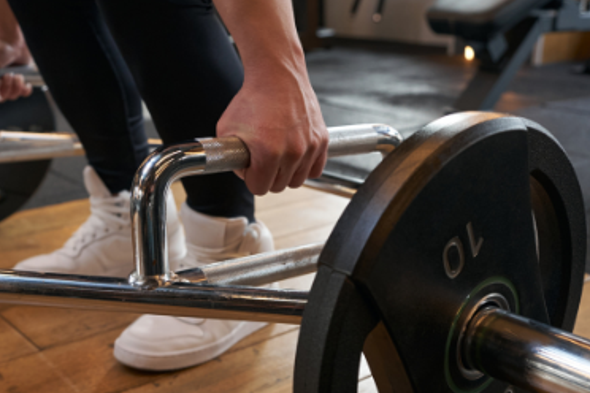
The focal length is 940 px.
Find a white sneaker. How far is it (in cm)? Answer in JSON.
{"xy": [195, 331], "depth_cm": 85.5}
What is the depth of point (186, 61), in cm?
70.7
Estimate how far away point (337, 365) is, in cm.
49.6
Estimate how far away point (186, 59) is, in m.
0.71
